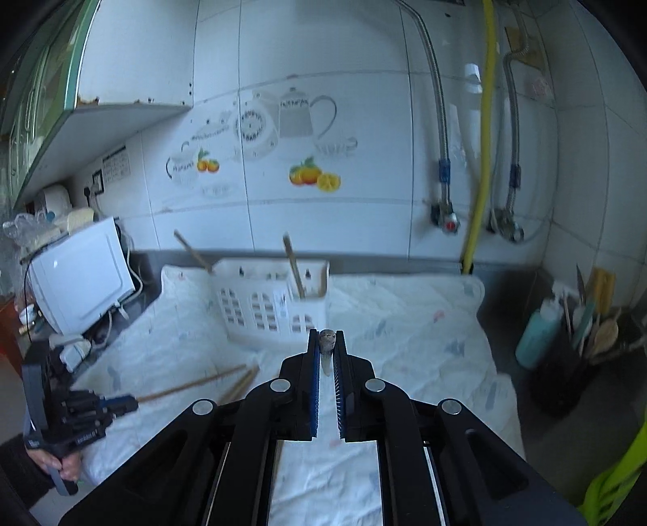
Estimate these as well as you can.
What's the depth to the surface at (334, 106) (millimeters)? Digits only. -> 374
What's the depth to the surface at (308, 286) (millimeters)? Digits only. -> 414
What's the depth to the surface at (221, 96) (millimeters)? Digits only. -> 394
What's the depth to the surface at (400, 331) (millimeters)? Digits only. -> 445
